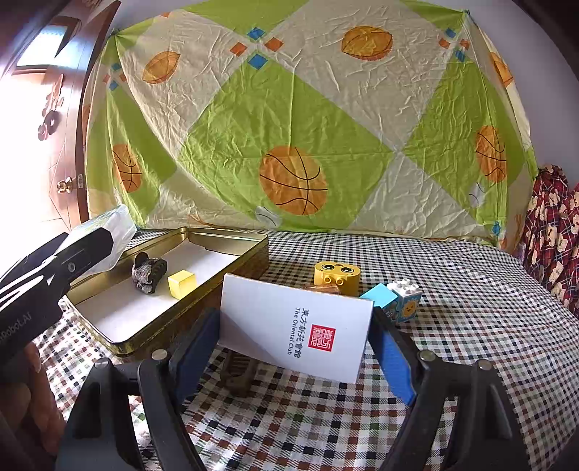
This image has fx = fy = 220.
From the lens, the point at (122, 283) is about 27.1 cm away.
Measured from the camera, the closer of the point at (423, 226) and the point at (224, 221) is the point at (423, 226).
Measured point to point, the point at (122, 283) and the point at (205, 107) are 43.8 cm apart.
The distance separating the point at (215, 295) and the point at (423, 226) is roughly 49.0 cm.
